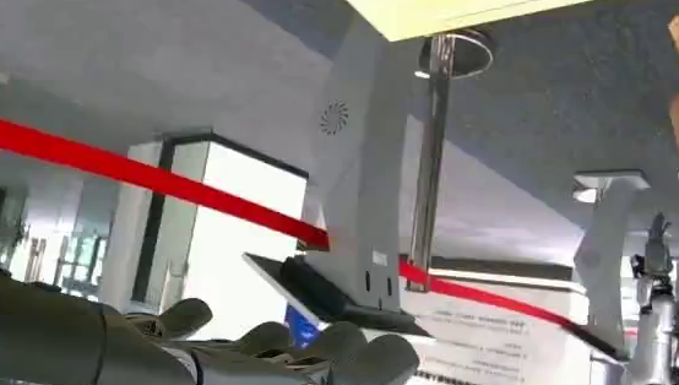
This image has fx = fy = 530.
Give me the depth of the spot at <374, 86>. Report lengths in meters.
1.37 meters

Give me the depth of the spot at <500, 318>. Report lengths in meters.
7.49 meters

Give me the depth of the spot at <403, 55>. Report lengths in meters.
1.48 meters

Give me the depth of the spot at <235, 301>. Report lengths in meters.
3.49 meters

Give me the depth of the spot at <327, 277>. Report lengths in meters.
1.31 meters

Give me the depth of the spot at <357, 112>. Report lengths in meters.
1.37 meters

